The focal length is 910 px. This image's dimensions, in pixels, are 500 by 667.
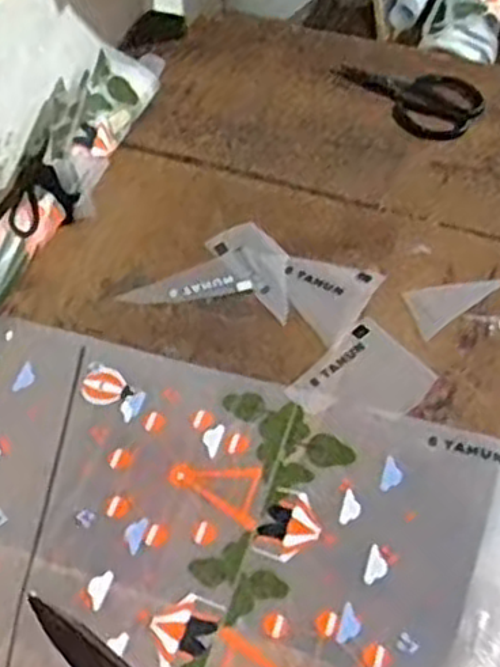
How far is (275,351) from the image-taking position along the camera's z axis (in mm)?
897

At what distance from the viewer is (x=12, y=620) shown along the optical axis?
2.452 ft

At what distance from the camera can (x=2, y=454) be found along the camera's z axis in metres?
0.85

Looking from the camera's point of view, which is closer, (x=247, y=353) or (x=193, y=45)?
(x=247, y=353)

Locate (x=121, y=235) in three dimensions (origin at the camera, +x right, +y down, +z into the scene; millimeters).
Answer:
(-142, -109, 1006)

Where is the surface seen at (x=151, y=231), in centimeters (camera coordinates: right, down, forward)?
(-10.9, -11.3, 100.8)

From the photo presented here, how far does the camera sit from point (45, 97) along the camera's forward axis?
1092mm

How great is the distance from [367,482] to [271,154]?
42.9 cm

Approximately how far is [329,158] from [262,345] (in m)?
0.26

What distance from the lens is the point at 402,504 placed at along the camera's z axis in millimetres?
801

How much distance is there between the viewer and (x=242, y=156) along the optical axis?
1065mm

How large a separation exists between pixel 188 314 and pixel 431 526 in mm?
324

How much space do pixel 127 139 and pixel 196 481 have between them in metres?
0.47

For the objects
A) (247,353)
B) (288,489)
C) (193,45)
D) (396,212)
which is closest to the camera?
(288,489)

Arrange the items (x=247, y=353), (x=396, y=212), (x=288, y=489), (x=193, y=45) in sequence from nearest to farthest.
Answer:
(x=288, y=489) → (x=247, y=353) → (x=396, y=212) → (x=193, y=45)

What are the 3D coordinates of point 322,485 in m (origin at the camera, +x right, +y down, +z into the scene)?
(0.065, 0.135, 0.815)

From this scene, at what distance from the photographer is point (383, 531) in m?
0.79

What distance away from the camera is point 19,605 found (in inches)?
29.60

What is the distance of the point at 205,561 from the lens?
781 mm

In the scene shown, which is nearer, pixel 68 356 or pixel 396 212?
pixel 68 356

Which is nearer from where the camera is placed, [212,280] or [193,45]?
[212,280]

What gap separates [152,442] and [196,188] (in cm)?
33.2

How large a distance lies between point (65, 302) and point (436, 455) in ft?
1.34
